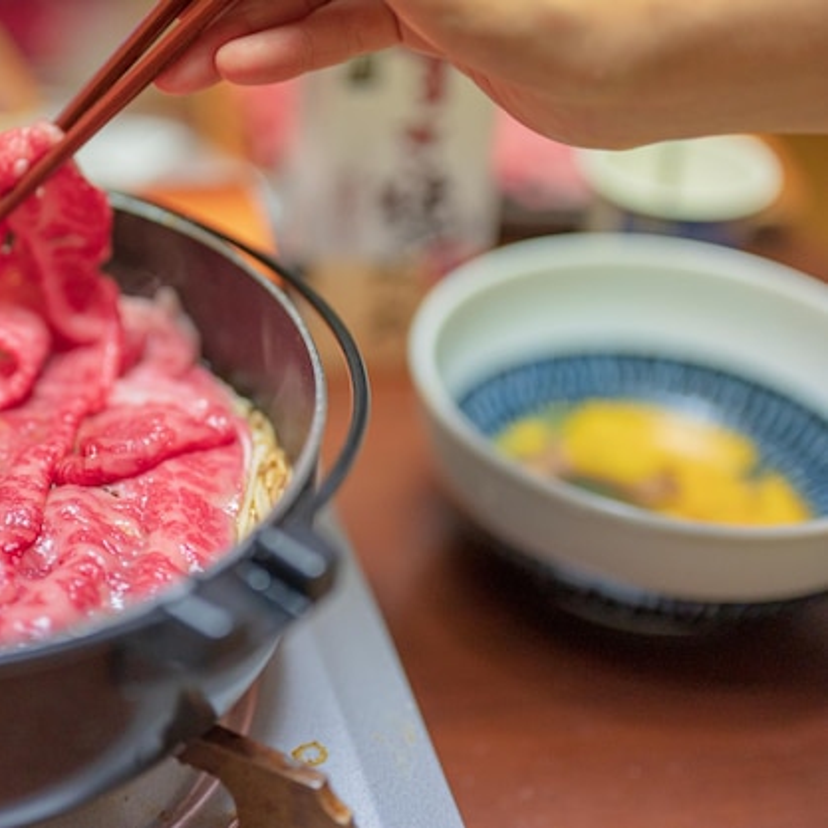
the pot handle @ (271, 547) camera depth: 19 inches
